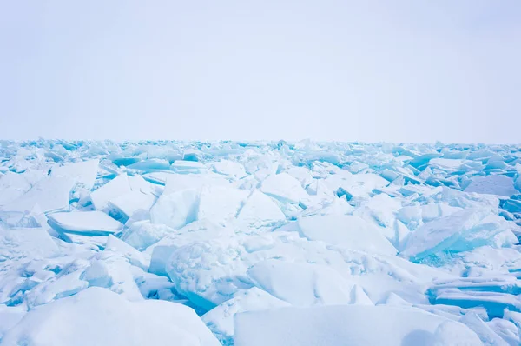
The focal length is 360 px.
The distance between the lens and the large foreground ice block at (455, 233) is 10 feet.
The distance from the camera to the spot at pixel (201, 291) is 8 feet.
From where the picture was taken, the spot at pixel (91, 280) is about 8 feet away.
